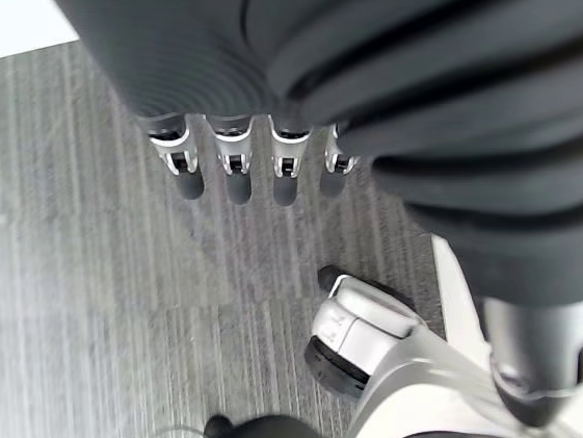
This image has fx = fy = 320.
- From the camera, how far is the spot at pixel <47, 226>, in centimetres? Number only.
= 73.7
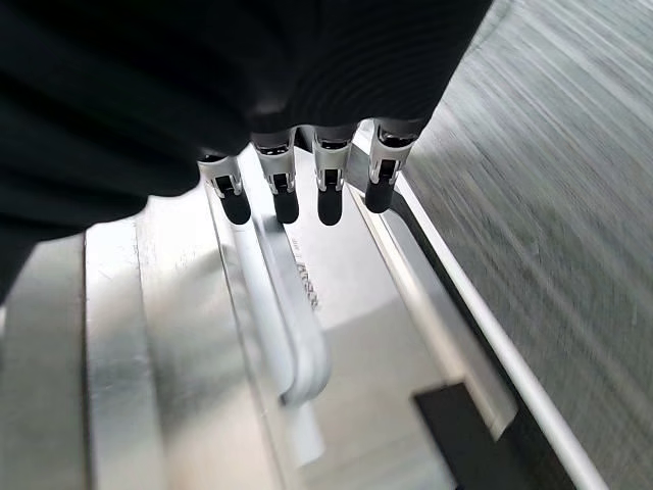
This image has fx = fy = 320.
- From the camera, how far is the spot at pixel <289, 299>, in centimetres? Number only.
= 16.1
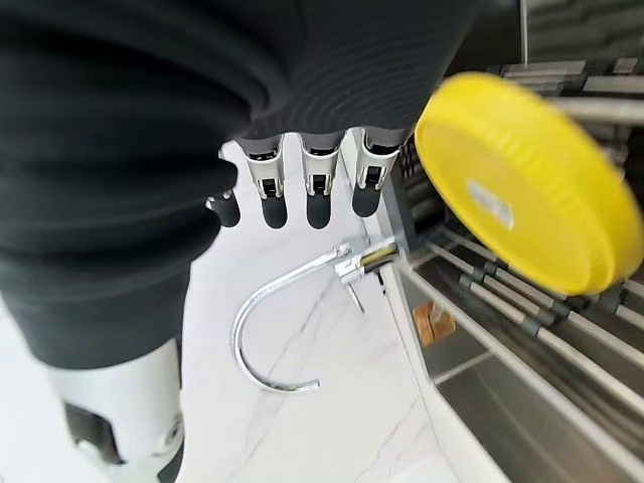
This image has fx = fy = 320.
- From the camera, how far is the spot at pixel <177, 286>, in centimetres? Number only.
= 6.7
